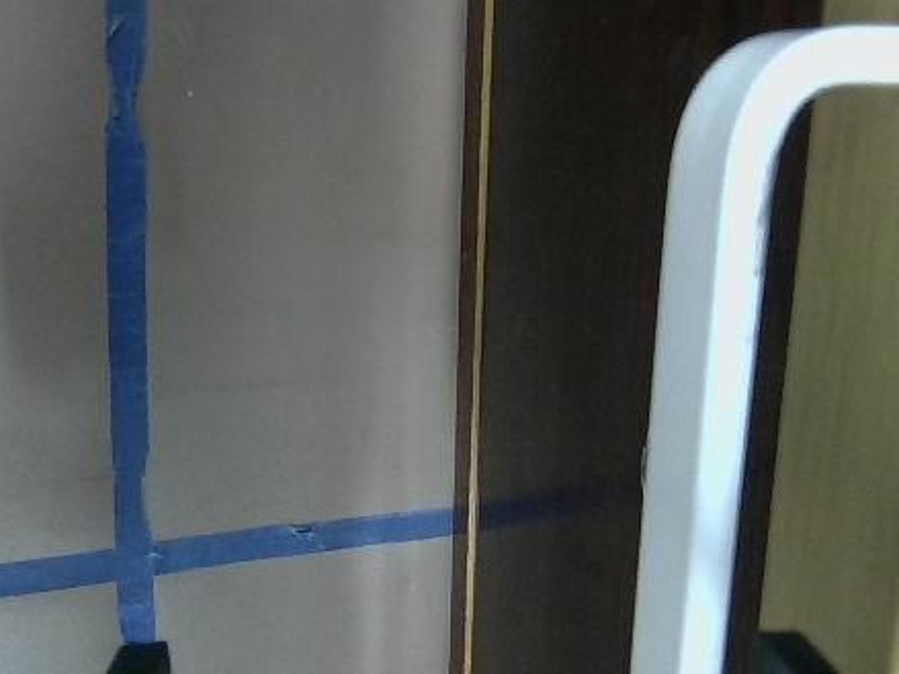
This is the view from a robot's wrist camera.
Say how the jaws should travel, in their own frame, to arrive at the pale bent handle located at [754, 89].
A. right by 3.5 centimetres, up by 9.0 centimetres and back by 2.9 centimetres
B. right by 3.5 centimetres, down by 9.0 centimetres and back by 2.9 centimetres
C. left by 3.5 centimetres, down by 9.0 centimetres and back by 2.9 centimetres
D. left by 3.5 centimetres, up by 9.0 centimetres and back by 2.9 centimetres
A.
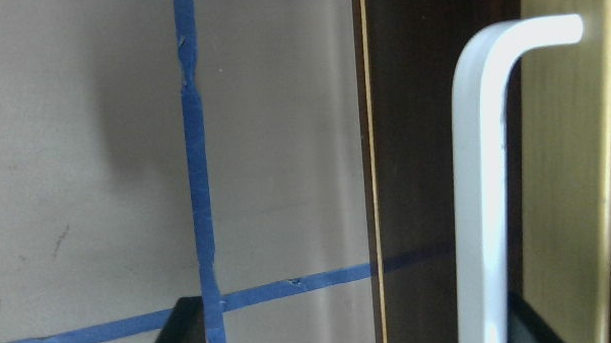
Say how the jaws should travel, in their own frame, to arrive at the pale bent handle located at [488, 58].
A. left by 3.6 centimetres, up by 8.2 centimetres and back by 2.5 centimetres
B. left by 3.6 centimetres, down by 8.2 centimetres and back by 2.5 centimetres
C. right by 3.6 centimetres, down by 8.2 centimetres and back by 2.5 centimetres
D. right by 3.6 centimetres, up by 8.2 centimetres and back by 2.5 centimetres
D.
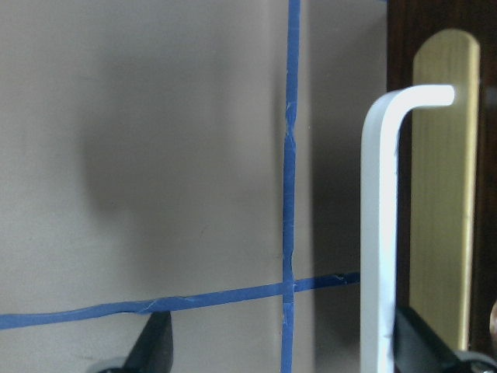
Say how the jaws should travel, in their own frame, to arrive at the pale bent handle located at [385, 116].
A. right by 4.2 centimetres, down by 8.8 centimetres and back by 0.4 centimetres
B. left by 4.2 centimetres, up by 8.8 centimetres and back by 0.4 centimetres
C. right by 4.2 centimetres, up by 8.8 centimetres and back by 0.4 centimetres
D. left by 4.2 centimetres, down by 8.8 centimetres and back by 0.4 centimetres
C.
